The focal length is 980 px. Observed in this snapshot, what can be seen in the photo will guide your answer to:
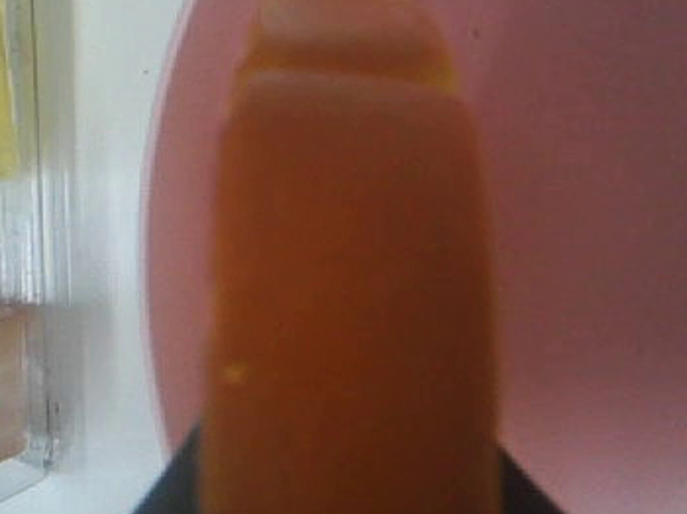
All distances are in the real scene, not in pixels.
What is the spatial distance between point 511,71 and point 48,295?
0.17 metres

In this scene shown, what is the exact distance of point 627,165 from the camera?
6.42 inches

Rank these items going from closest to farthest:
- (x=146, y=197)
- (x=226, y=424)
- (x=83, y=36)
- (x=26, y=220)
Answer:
(x=226, y=424) → (x=146, y=197) → (x=83, y=36) → (x=26, y=220)

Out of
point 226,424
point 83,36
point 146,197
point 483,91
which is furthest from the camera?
point 83,36

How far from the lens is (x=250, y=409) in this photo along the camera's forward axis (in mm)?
69

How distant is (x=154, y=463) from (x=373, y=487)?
0.21 metres

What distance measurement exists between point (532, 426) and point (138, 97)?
13.6 cm

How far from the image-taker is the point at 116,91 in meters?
0.26

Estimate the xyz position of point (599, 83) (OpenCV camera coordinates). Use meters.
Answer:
(0.043, -0.029, 0.164)

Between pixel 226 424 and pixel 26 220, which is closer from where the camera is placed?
pixel 226 424

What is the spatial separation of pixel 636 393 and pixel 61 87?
183 millimetres

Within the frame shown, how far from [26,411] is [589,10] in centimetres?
20.7

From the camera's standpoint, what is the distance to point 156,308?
0.21 m

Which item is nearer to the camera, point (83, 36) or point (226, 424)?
point (226, 424)

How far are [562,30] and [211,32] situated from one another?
70mm

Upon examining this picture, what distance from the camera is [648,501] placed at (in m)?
0.17

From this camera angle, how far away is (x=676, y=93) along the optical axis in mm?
156

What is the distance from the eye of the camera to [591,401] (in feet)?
0.57

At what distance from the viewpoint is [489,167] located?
0.590ft

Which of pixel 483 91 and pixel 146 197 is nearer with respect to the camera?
pixel 483 91

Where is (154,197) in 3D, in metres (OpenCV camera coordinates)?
(-0.040, -0.013, 0.204)

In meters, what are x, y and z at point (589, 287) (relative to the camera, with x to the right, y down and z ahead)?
(0.042, 0.005, 0.170)

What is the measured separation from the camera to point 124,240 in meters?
0.27
